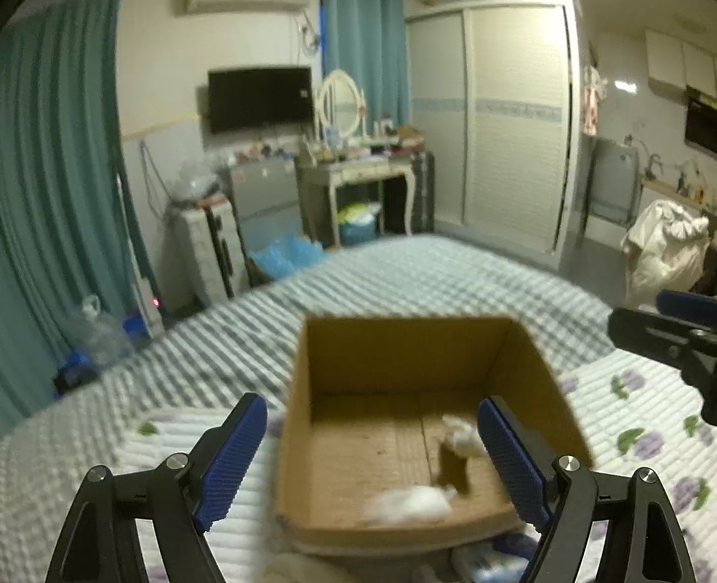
Comparing how far pixel [129, 345] and pixel [350, 478] are from the camera, the nearer is pixel [350, 478].
In camera coordinates, pixel [389, 113] has a depth of 7 ft.
Comparing how far pixel [585, 222] and pixel [512, 202] are from the camera, the nearer is pixel [512, 202].
The segment joining pixel [350, 478] and pixel [585, 222] has a length of 11 ft.
Along the camera's viewing axis, pixel [275, 126] is 6 ft out.
